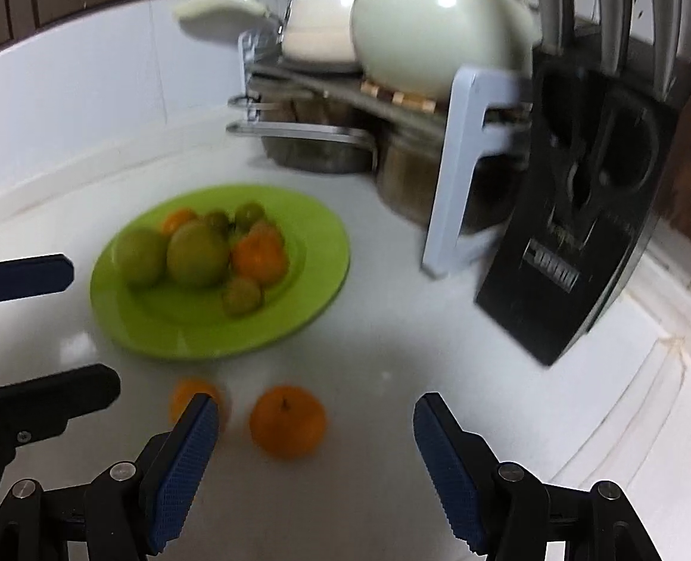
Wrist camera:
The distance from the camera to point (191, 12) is 0.355 metres.
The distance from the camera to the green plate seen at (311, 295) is 0.259 metres.
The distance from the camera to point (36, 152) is 0.367 metres.
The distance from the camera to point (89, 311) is 0.255 metres.
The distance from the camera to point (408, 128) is 0.312 metres.
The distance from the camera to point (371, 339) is 0.254 metres.
